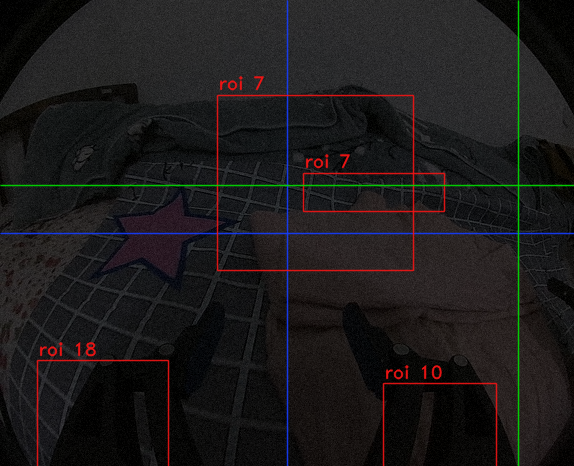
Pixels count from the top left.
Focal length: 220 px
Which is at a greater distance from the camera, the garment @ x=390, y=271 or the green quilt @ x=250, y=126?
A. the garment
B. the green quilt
B
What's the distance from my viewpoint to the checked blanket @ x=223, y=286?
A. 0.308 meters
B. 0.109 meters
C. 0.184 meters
C
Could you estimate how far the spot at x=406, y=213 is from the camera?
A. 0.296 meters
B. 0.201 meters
A
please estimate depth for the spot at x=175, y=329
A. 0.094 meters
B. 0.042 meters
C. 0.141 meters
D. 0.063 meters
C
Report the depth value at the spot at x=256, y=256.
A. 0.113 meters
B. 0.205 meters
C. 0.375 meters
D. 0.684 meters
B
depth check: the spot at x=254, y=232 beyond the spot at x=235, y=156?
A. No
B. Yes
A
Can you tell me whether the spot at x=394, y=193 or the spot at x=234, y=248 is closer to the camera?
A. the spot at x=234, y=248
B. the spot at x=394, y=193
A
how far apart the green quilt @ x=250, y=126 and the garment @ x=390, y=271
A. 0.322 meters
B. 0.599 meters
A
